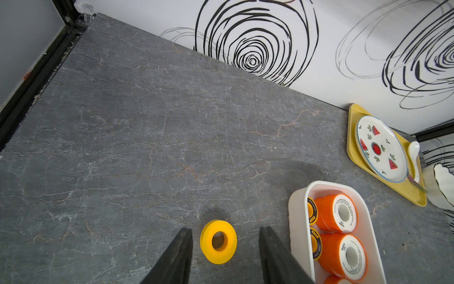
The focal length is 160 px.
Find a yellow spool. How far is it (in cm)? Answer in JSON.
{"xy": [220, 255], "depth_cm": 24.8}
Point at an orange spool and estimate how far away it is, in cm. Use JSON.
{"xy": [338, 218], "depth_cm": 31.6}
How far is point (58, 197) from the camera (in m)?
0.230
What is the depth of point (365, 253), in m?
0.310
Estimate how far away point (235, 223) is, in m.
0.296
